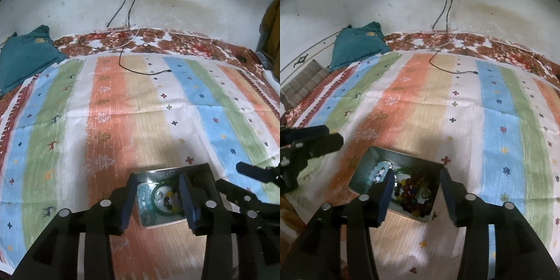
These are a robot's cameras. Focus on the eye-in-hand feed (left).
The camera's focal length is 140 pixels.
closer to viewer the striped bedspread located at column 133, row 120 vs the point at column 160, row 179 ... the point at column 160, row 179
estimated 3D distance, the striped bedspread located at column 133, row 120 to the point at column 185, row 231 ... 29 cm
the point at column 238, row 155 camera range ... 32 cm
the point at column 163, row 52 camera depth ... 66 cm
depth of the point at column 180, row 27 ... 75 cm
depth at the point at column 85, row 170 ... 27 cm
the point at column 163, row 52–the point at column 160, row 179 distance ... 68 cm
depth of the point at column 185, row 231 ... 21 cm
